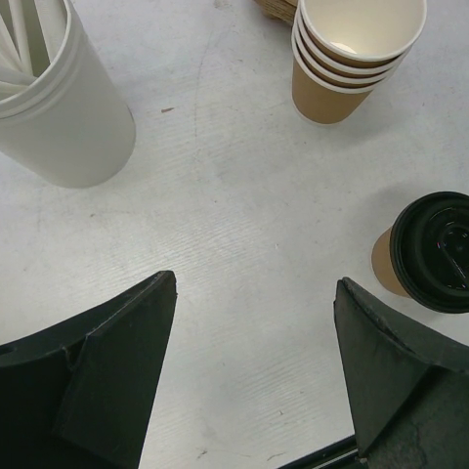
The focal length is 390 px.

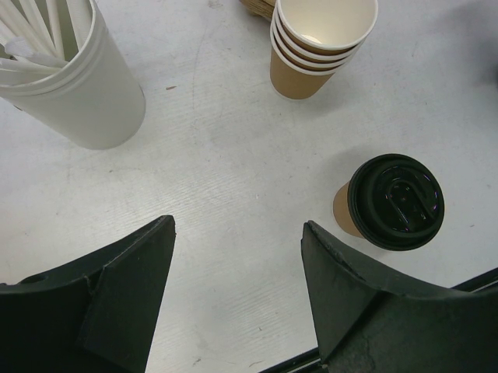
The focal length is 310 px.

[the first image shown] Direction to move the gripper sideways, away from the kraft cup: left.
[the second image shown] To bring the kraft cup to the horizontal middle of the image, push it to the left.
